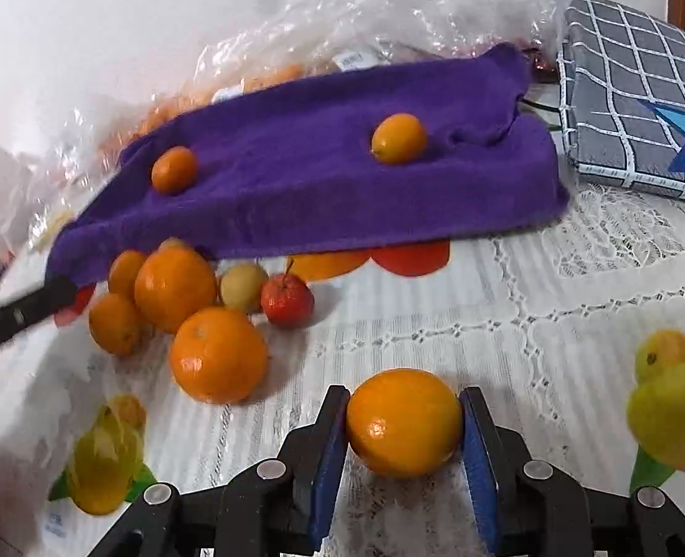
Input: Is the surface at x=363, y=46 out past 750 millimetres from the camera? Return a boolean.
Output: False
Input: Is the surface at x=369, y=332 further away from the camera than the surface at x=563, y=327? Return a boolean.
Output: True
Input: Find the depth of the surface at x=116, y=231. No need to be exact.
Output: 223 millimetres
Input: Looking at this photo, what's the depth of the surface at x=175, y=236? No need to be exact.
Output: 213 millimetres
